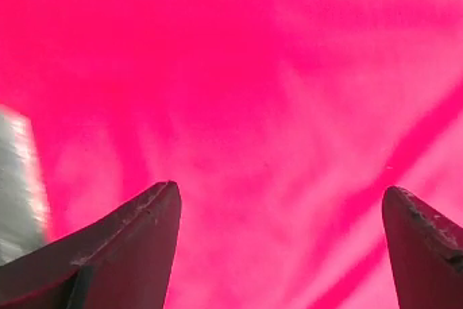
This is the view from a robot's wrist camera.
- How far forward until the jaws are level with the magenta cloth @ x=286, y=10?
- 10.0 cm
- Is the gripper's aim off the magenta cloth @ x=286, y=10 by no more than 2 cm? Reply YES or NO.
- YES
